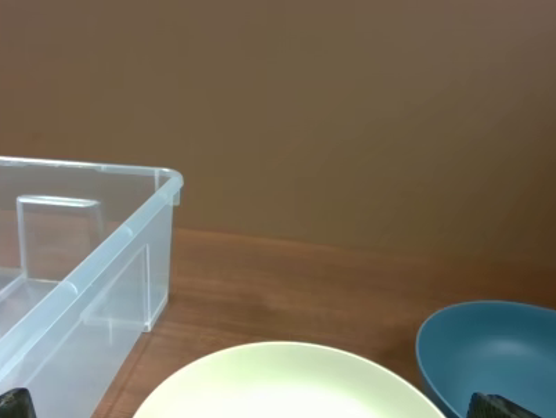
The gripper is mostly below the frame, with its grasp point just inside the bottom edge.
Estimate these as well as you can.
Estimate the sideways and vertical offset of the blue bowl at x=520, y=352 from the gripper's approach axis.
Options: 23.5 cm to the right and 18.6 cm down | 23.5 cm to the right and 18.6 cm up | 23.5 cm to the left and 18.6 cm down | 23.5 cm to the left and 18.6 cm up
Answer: 23.5 cm to the right and 18.6 cm down
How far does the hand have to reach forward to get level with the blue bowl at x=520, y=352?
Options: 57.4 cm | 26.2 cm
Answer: 26.2 cm
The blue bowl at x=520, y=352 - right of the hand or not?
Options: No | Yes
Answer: Yes
